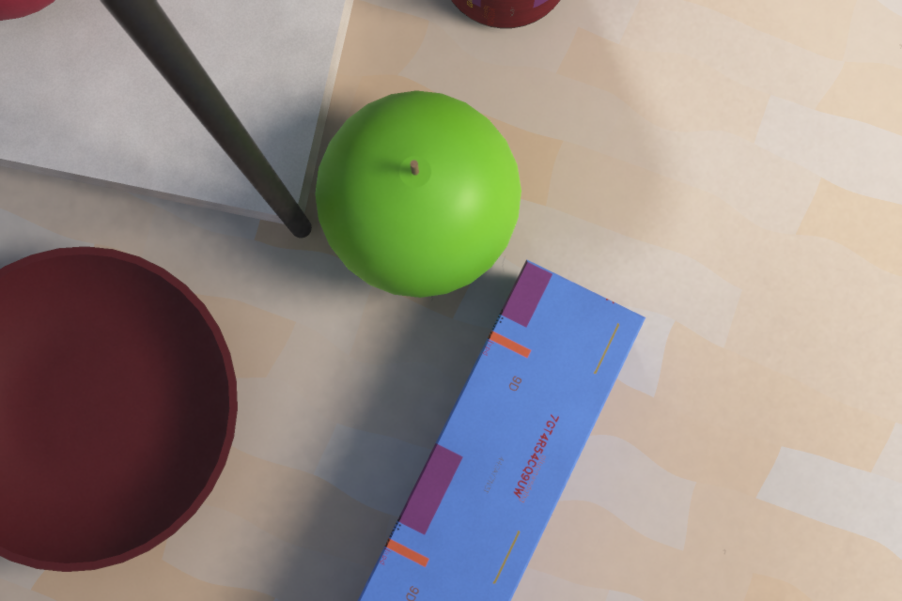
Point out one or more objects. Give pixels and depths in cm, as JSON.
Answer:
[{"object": "bowl", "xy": [105, 408], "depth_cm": 39.4}]

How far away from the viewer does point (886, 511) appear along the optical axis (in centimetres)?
39.3

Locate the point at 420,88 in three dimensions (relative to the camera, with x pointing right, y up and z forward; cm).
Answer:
(-1.2, 8.6, 41.4)

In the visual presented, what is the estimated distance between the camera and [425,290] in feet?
1.187

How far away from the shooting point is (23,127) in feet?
1.295

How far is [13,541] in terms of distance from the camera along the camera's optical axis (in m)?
0.371

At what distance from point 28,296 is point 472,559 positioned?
19.4cm

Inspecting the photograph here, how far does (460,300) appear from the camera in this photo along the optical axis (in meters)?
0.403

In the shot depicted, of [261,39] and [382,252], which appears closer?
[382,252]

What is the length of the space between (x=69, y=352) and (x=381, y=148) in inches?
6.05

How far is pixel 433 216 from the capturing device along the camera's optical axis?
340 millimetres

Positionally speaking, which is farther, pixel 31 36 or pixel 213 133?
pixel 31 36

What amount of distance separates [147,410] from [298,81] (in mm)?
140

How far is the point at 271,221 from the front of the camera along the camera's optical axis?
0.406 metres

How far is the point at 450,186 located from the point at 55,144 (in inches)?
6.40

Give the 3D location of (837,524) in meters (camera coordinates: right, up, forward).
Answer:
(0.148, -0.086, 0.392)

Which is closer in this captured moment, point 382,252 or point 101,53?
point 382,252

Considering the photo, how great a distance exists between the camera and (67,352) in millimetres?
397
